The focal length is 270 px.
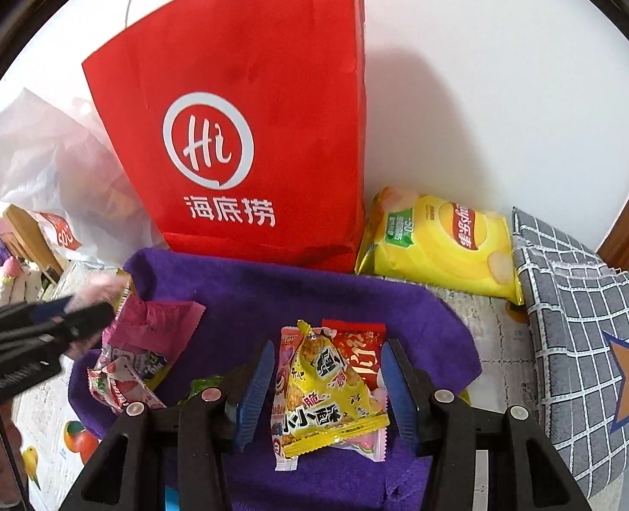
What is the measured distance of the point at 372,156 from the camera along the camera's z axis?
0.944 ft

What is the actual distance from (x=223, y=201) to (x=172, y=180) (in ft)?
0.183

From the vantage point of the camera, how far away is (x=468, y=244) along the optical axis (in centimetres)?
23.4

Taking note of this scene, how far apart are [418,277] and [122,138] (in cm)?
30.5

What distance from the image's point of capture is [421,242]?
235 mm

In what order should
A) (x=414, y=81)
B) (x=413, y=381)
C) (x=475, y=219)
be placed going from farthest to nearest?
(x=475, y=219)
(x=414, y=81)
(x=413, y=381)

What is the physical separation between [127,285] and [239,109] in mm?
178

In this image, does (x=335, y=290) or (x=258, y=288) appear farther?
(x=258, y=288)

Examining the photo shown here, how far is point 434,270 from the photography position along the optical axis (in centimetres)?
23.0

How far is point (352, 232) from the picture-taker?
8.27 inches

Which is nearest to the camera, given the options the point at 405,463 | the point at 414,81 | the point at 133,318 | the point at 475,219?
the point at 405,463

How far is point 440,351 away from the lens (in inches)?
7.09

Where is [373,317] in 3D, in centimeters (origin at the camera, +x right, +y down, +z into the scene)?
(5.2, 5.4, 22.2)

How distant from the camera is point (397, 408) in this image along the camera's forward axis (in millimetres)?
79

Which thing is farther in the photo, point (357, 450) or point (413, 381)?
point (357, 450)

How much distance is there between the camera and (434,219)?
247mm

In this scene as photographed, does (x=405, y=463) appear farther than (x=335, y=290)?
No

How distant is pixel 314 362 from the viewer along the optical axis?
5.41 inches

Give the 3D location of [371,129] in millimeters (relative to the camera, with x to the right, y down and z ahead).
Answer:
(61, -140, 265)

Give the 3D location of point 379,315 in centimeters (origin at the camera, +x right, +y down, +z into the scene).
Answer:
(5.6, 5.1, 22.0)

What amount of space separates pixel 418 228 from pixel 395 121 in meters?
0.121

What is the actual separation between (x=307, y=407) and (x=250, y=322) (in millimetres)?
121

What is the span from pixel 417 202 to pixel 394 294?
4.32 inches
